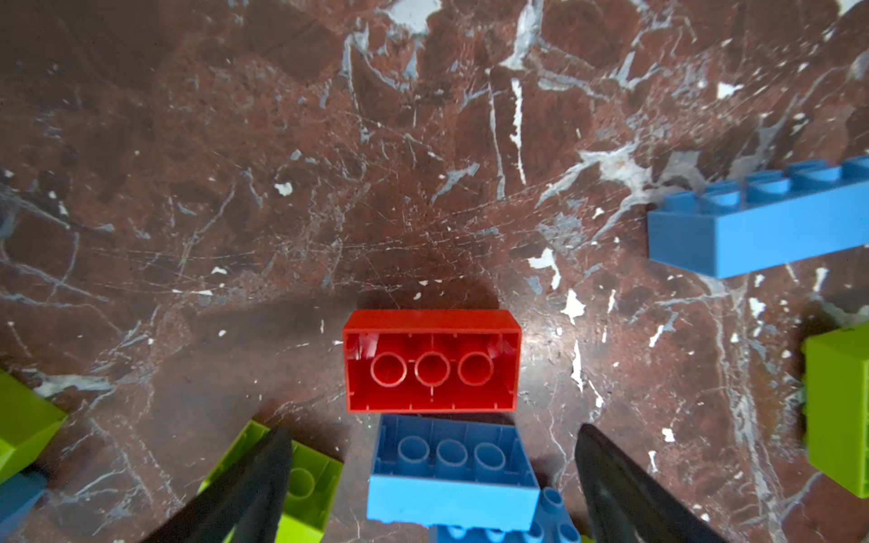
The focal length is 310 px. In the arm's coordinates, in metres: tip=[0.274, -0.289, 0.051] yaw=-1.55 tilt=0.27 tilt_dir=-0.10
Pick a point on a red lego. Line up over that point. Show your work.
Red lego: pixel (436, 360)
Where the gripper would land: (428, 401)
Error right in the image ~ 0.003 m
Error up in the image ~ 0.013 m
Image right, in the arm's axes = (cos(yaw), sin(yaw)) = (cos(-1.55), sin(-1.55)) = (0.021, -1.000)
Image up, in the arm's axes = (-sin(yaw), cos(yaw)) = (1.000, 0.021)
Move = error right * image right + error up * image up = 0.003 * (0.021, -1.000) + 0.013 * (1.000, 0.021) = (0.013, -0.003) m
New position = tip + move = (0.274, -0.289) + (0.013, -0.003) = (0.287, -0.292) m
Length of the move = sqrt(0.013**2 + (-0.003)**2) = 0.013 m
Lined up before the move (within 0.02 m)? 0.013 < 0.02, so yes
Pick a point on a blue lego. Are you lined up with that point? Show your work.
Blue lego: pixel (734, 231)
Where the gripper would land: (428, 401)
Error right in the image ~ 0.096 m
Error up in the image ~ 0.061 m
Image right, in the arm's axes = (cos(yaw), sin(yaw)) = (cos(-1.55), sin(-1.55)) = (0.021, -1.000)
Image up, in the arm's axes = (-sin(yaw), cos(yaw)) = (1.000, 0.021)
Move = error right * image right + error up * image up = 0.096 * (0.021, -1.000) + 0.061 * (1.000, 0.021) = (0.063, -0.095) m
New position = tip + move = (0.274, -0.289) + (0.063, -0.095) = (0.337, -0.384) m
Length of the move = sqrt(0.063**2 + (-0.095)**2) = 0.114 m
Lined up (within 0.02 m)? 0.114 >= 0.02, so no
